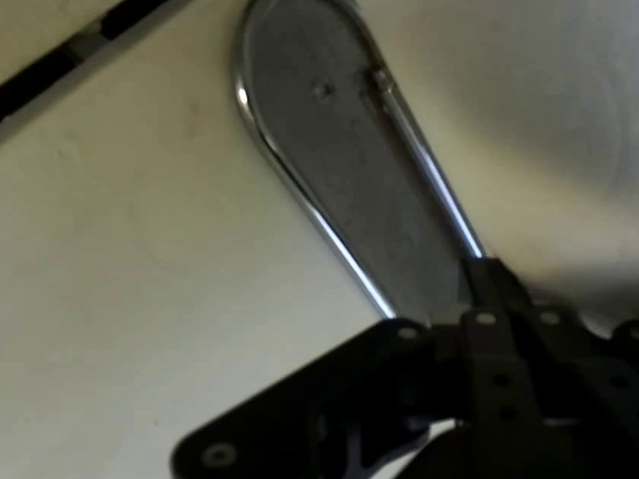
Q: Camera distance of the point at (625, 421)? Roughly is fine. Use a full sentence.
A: Measured from the camera, the point at (625, 421) is 0.08 m away.
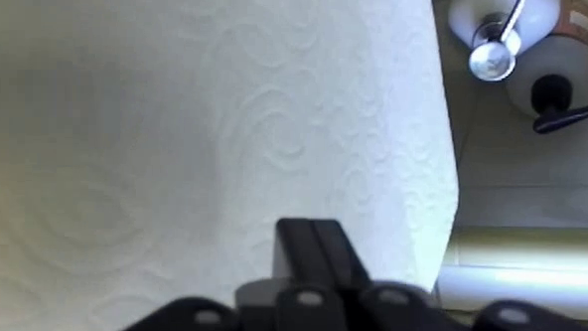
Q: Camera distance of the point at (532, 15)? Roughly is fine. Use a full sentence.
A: Measured from the camera, the point at (532, 15) is 0.54 m away.
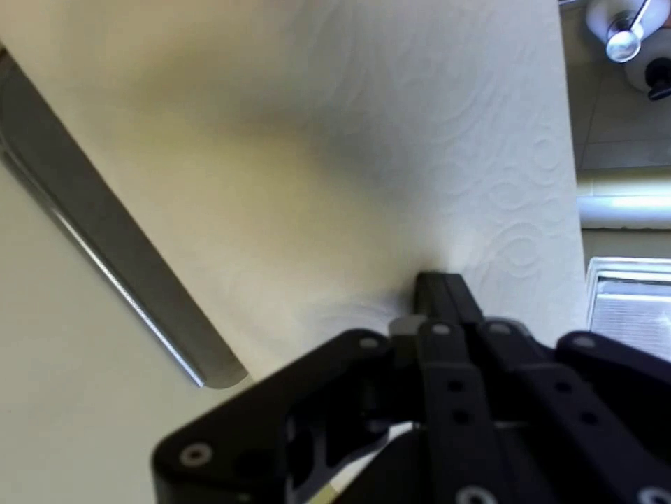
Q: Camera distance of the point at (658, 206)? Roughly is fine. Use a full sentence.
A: Measured from the camera, the point at (658, 206) is 0.48 m away.
